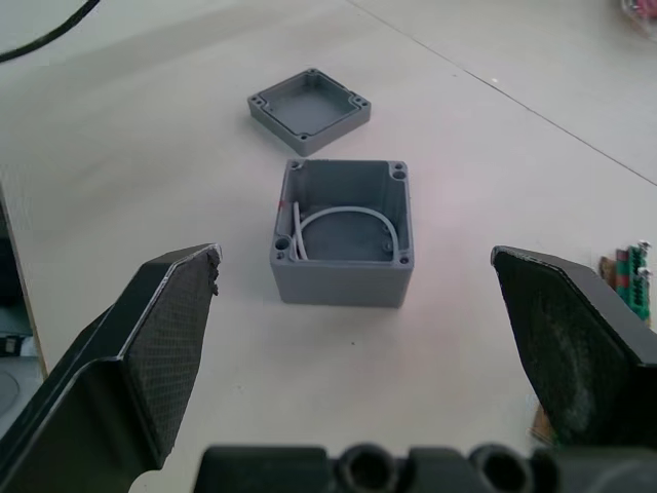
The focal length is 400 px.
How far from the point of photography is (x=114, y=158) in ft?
1.029

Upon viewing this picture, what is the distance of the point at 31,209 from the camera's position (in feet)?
0.937

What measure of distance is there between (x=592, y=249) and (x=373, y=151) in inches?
6.20

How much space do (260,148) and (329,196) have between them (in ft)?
0.303

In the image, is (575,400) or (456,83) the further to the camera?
(456,83)

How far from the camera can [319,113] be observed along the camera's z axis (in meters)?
0.331

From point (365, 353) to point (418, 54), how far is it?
0.308 metres

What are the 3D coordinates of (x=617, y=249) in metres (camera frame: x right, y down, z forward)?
(0.169, 0.005, 0.233)

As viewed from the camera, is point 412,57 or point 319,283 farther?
point 412,57

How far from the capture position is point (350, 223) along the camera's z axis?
252mm

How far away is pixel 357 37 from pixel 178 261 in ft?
1.328

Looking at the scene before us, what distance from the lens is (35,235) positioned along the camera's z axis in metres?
0.270

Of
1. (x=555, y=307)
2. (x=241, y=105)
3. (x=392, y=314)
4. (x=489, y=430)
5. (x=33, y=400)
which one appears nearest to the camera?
(x=33, y=400)

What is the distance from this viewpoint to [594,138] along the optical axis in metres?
0.299

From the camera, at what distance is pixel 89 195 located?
0.291 m

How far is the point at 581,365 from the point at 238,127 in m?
0.309

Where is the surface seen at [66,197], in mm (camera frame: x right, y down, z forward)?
(-191, -32, 291)

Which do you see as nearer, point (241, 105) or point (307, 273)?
point (307, 273)

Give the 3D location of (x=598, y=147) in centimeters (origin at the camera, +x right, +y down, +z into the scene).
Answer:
(19.9, -6.9, 29.3)

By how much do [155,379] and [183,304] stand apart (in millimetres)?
16

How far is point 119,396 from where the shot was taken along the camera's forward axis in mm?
61

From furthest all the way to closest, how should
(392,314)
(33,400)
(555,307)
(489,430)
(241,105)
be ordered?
(241,105)
(392,314)
(489,430)
(555,307)
(33,400)

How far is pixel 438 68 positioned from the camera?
0.373 meters
